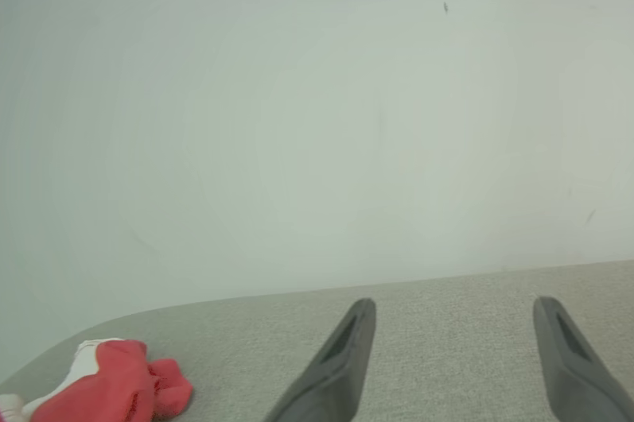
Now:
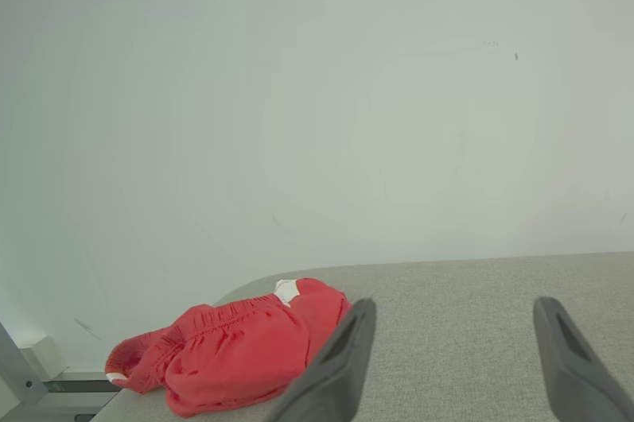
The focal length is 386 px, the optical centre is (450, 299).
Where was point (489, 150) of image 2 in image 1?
[419, 136]
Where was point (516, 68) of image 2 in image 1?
[448, 25]
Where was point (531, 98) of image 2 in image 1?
[470, 66]
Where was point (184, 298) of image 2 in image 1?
[33, 342]
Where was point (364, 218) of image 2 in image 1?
[260, 229]
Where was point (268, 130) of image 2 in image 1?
[112, 114]
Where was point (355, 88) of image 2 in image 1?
[227, 52]
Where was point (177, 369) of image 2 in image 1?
out of view
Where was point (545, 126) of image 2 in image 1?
[489, 104]
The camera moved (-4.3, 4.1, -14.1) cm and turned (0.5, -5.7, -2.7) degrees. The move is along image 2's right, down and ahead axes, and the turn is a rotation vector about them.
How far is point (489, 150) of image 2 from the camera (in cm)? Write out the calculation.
In image 1: (419, 136)
Lens distortion: small
Without the rotation = (419, 136) rotated by (-0.5, 5.7, 2.7) degrees = (465, 140)
Disparity in x = 465 - 489 = -24 px
Pixels from centre = 465 - 450 = 15 px
Depth = (focal length * move right - pixels from centre * move ahead) / disparity = (386 * (-4.3) - 15 * (-14.1)) / (-24) = (-1659.8 - (-211.5)) / (-24) = -1448.3 / (-24) = 60.3 cm
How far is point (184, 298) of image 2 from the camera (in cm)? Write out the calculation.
In image 1: (33, 342)
Lens distortion: too large to triangulate
Estimated depth: about 71.9 cm
